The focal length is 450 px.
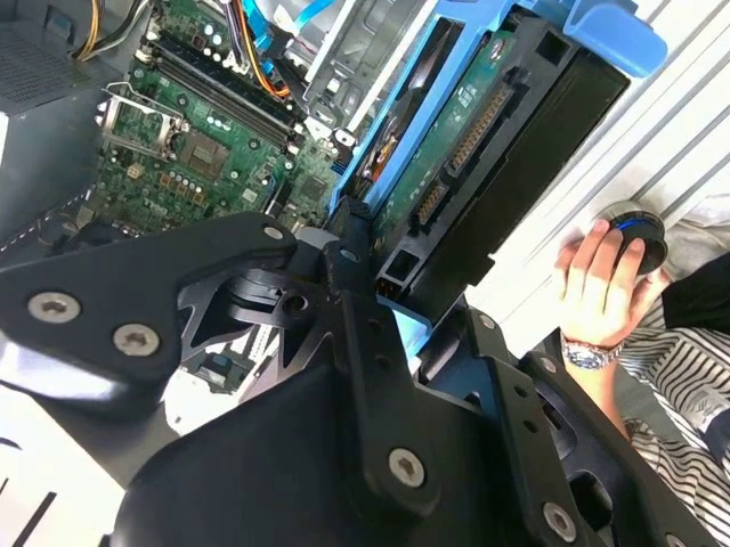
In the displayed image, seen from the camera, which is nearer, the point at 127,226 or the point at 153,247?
the point at 153,247

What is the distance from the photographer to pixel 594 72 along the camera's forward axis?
0.296 ft

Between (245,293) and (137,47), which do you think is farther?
(137,47)

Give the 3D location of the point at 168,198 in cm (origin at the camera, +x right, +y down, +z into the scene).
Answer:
(-20.5, -7.7, 47.5)

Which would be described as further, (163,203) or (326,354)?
(163,203)

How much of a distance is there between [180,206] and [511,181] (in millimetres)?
443

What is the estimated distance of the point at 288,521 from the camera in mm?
57

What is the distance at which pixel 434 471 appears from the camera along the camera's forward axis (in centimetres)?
6.6

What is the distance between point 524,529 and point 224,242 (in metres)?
0.076

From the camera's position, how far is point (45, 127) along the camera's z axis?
0.341m

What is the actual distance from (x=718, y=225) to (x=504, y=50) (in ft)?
2.508

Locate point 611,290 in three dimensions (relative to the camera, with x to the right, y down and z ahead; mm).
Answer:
(243, 18, 439)

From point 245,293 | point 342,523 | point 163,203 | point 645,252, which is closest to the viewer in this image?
point 342,523

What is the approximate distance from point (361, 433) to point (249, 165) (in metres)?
0.422

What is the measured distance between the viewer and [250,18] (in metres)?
0.221

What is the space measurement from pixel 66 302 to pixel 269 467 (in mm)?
39

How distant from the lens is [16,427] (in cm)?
6.3

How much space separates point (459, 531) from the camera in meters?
0.065

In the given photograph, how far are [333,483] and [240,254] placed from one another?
0.168 ft

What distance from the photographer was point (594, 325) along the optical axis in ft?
1.575

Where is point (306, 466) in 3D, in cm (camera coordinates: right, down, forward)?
(-0.8, 2.8, 6.5)

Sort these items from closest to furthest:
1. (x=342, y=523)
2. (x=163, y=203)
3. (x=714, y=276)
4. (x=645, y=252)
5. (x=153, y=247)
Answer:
(x=342, y=523), (x=153, y=247), (x=645, y=252), (x=163, y=203), (x=714, y=276)

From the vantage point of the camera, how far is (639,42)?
8.5cm
